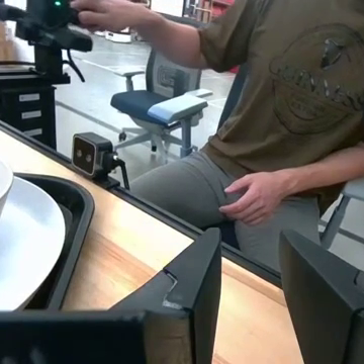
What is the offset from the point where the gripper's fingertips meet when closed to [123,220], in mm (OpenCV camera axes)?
(-88, 23, 267)

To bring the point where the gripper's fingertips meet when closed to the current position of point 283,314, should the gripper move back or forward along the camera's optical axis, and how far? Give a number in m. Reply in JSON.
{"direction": "forward", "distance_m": 0.156}

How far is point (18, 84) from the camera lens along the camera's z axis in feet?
2.518

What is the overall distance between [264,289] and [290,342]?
2.13 inches

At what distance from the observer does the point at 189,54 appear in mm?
691

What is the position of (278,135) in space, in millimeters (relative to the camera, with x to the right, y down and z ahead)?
(188, -89, 620)

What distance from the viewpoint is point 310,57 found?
0.549 meters

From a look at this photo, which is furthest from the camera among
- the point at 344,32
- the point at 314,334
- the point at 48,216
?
the point at 344,32

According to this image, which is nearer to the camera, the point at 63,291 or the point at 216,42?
the point at 63,291

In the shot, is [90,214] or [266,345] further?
[90,214]

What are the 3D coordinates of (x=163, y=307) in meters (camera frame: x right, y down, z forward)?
(-0.003, 0.022, 0.059)

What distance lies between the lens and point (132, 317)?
0.036 m

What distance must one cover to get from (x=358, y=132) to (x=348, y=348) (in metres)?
0.581

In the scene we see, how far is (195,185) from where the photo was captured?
2.201 feet

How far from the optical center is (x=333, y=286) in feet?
0.208

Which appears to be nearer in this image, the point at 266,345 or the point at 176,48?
the point at 266,345

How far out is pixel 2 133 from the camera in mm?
544

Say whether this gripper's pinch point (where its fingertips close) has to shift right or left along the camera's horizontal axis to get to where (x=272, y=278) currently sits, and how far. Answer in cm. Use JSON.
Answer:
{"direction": "right", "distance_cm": 6.2}

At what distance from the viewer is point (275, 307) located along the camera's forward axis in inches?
10.49

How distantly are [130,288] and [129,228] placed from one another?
3.43 inches

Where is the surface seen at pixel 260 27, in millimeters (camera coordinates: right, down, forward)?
(152, -299, 622)

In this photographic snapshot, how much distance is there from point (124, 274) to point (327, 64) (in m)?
0.476

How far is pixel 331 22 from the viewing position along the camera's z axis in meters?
0.526

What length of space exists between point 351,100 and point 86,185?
0.442m

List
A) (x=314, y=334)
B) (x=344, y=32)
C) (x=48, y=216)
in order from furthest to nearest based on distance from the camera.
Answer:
(x=344, y=32), (x=48, y=216), (x=314, y=334)

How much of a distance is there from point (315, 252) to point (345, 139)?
0.559 m

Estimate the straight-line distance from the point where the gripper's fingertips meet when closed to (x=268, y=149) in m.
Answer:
0.559
